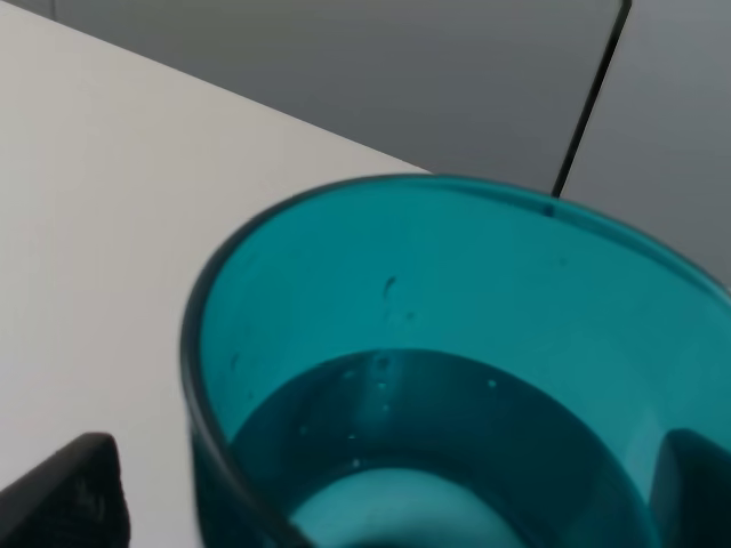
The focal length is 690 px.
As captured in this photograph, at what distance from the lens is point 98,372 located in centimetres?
20.5

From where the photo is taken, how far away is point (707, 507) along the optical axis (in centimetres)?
11.0

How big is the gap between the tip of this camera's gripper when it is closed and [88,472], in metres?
0.048

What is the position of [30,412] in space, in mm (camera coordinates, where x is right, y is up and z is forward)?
(-92, -37, 192)

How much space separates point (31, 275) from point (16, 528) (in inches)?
6.14

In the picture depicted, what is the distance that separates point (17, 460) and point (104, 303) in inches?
2.36

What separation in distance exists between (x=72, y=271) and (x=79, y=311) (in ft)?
0.067

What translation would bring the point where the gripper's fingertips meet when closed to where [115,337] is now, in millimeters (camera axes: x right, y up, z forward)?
(-80, 11, 96)

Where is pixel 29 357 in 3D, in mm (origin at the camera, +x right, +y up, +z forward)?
(-99, -24, 205)

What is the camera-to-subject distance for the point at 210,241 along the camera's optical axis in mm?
262

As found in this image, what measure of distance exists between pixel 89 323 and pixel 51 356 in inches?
0.64

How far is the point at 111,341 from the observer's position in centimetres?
21.5

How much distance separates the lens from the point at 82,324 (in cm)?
21.8

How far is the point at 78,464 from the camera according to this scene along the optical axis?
0.109 meters

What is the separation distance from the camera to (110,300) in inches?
8.98

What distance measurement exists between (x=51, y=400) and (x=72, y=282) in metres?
0.049

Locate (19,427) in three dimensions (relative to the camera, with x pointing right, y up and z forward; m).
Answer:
(-0.093, -0.041, 0.188)

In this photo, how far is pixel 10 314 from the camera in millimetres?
217

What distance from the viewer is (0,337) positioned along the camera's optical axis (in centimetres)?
20.9

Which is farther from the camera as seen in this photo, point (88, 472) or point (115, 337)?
point (115, 337)

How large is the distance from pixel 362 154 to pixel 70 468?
24.1 centimetres
